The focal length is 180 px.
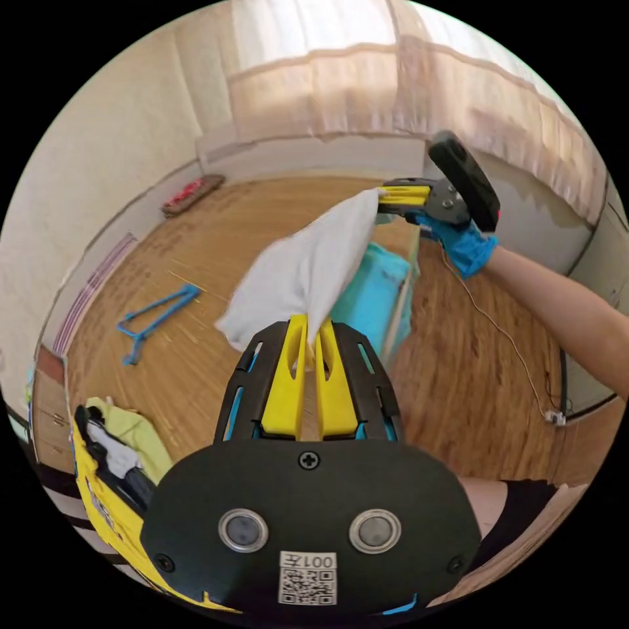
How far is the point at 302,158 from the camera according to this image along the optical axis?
3.174 ft

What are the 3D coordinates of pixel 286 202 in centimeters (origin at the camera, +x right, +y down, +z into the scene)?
(-13.6, -52.8, 73.7)

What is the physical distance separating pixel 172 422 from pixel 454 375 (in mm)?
1075

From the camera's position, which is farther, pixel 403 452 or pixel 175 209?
pixel 175 209

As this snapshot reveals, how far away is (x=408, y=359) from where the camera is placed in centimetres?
81.4

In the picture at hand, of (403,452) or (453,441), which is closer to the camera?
(403,452)

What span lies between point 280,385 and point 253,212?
35.04 inches

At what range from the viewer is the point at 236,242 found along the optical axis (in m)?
0.62

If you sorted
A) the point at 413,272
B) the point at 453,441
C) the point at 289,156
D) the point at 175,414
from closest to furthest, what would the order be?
the point at 175,414 < the point at 413,272 < the point at 453,441 < the point at 289,156

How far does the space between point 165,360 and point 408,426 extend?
0.91 meters

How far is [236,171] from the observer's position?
47.33 inches

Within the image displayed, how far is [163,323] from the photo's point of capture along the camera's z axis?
454mm

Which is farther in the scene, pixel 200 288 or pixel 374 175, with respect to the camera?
pixel 374 175

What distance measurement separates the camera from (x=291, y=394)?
0.07m

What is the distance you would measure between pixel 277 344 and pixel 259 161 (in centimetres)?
162.5

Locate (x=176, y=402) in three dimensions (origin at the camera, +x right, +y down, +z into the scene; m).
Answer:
(-0.309, 0.185, 0.310)

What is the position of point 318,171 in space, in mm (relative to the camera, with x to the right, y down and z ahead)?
(11, -920, 941)

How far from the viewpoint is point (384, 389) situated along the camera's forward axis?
75 millimetres

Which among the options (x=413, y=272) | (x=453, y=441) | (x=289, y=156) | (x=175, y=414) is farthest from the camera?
(x=289, y=156)

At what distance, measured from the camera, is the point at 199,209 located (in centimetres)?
102.8

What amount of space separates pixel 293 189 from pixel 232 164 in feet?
3.09

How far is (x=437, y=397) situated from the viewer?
692mm

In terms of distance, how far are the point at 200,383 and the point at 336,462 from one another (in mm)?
392
